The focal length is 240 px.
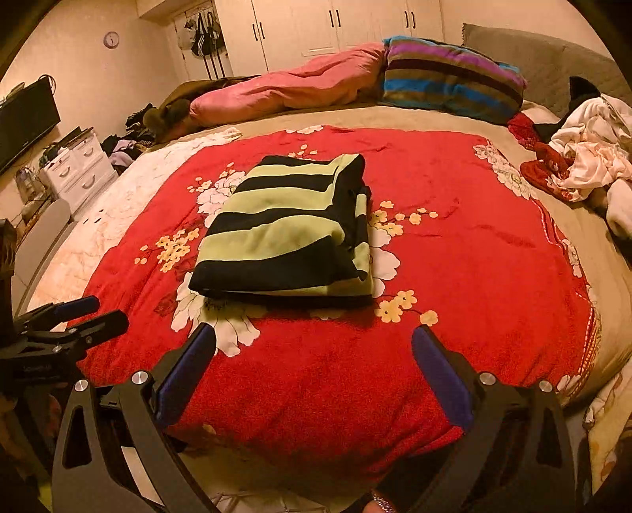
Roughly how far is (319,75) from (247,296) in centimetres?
95.8

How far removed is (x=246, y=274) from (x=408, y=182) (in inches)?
12.48

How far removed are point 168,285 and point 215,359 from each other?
15.6 centimetres

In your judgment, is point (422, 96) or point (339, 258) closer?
point (339, 258)

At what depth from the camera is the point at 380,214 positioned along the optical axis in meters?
0.348

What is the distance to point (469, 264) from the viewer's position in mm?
253

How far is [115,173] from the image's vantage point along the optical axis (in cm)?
133.3

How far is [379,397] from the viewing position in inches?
7.05

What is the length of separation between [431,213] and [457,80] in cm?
76.8

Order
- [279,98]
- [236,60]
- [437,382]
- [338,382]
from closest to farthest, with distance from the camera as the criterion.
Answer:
1. [437,382]
2. [338,382]
3. [279,98]
4. [236,60]

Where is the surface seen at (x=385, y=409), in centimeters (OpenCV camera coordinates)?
(6.0, 12.8, 17.1)

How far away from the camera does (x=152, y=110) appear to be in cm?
86.0

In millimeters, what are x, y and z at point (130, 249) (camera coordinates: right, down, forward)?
(-371, -20, 385)

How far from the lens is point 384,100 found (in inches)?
32.51

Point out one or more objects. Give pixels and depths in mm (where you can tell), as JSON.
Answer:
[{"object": "television", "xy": [23, 122]}, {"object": "red flowered blanket", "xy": [454, 252], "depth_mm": 270}, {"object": "striped pillow", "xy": [450, 75], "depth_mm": 610}]

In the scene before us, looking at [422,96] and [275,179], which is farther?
[422,96]

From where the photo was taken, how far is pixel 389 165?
438mm

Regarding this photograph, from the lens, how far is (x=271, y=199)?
0.304m
